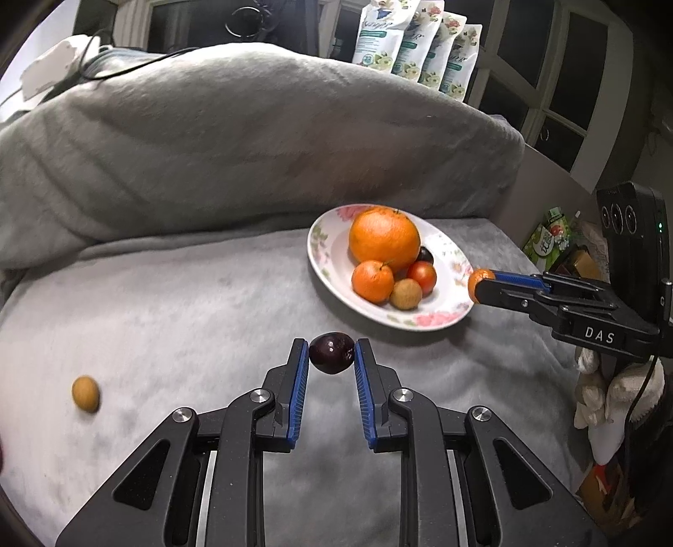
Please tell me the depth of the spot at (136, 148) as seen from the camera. 6.1 inches
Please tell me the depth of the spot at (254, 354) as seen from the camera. 7.1 inches
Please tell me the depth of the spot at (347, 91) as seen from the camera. 7.8 inches
